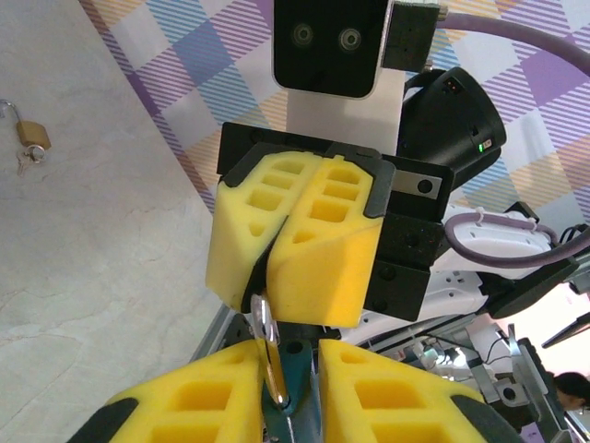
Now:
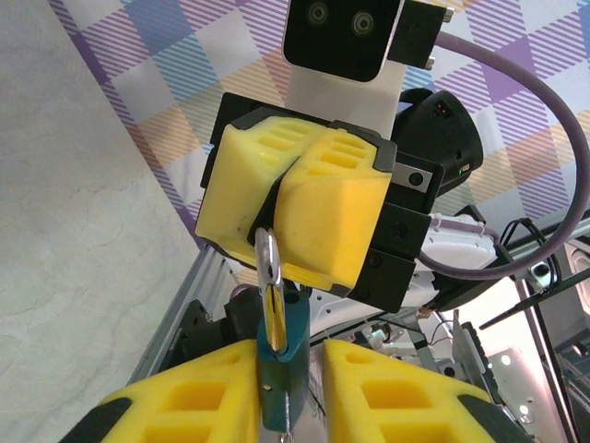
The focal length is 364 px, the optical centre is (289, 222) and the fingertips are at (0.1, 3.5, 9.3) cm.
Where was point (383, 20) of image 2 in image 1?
[370, 34]
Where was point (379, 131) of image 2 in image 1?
[379, 148]
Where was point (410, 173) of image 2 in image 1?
[419, 181]
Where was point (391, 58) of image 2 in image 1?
[387, 66]
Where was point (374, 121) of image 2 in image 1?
[376, 133]
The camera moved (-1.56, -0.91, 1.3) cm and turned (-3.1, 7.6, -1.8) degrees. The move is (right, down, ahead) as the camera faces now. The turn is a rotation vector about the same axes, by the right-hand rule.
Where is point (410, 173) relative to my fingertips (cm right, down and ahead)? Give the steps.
Same point in image 1: (419, 181)
Lens distortion: small
Without the rotation = (419, 181) rotated by (3.1, -7.6, 1.8) degrees = (369, 166)
Parallax in x = 369 - 410 = -41 px
Pixels from centre = 369 - 289 = 80 px
Depth = (focal length × move right - pixels from centre × move ahead) / parallax = (364 × (-1.56) - 80 × 1.3) / (-41) = (-567.84 - 104) / (-41) = -671.84 / (-41) = 16.4 cm
Right of the camera = (x - centre x) × depth / focal length = (410 - 289) × 16.4 / 364 = 5.5 cm
Down from the camera = (y - centre y) × depth / focal length = (173 - 222) × 16.4 / 364 = -2.2 cm
From the fingertips = (right, down, depth) - fingertips = (5.5, -2.2, 16.4) - (0.1, 3.5, 9.3) = (5.4, -5.7, 7.1) cm
Would closing now pinch that exact spot? no
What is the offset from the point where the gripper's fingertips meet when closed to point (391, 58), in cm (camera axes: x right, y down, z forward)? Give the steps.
Same point in image 1: (387, 66)
Lens distortion: small
Without the rotation = (387, 66) rotated by (3.1, -7.6, 1.8) degrees = (344, 49)
Parallax in x = 344 - 391 = -47 px
Pixels from centre = 344 - 289 = 55 px
Depth = (focal length × move right - pixels from centre × move ahead) / parallax = (364 × (-1.56) - 55 × 1.3) / (-47) = (-567.84 - 71.5) / (-47) = -639.34 / (-47) = 13.6 cm
Right of the camera = (x - centre x) × depth / focal length = (391 - 289) × 13.6 / 364 = 3.8 cm
Down from the camera = (y - centre y) × depth / focal length = (58 - 222) × 13.6 / 364 = -6.1 cm
From the fingertips = (right, down, depth) - fingertips = (3.8, -6.1, 13.6) - (0.1, 3.5, 9.3) = (3.7, -9.6, 4.3) cm
Would closing now pinch that exact spot? no
